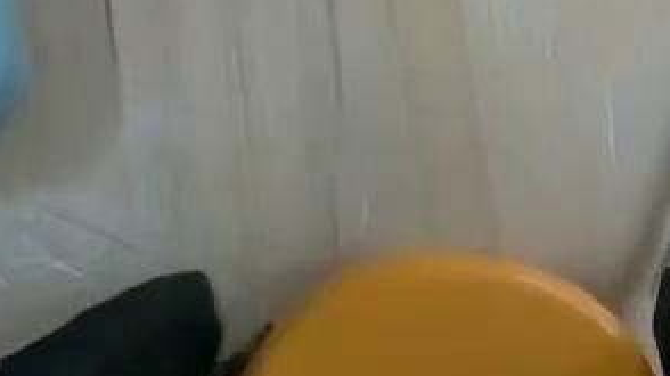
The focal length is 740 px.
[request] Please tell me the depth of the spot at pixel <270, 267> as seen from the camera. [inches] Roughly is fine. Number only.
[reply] 4
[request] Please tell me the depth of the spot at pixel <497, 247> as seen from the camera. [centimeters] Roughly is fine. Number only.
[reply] 11
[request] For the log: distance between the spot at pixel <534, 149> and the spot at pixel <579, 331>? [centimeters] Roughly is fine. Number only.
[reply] 3
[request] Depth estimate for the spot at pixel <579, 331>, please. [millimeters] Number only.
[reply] 93
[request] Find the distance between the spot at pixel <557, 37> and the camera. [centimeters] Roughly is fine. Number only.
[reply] 11
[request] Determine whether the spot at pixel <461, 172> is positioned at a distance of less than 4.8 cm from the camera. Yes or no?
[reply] No.
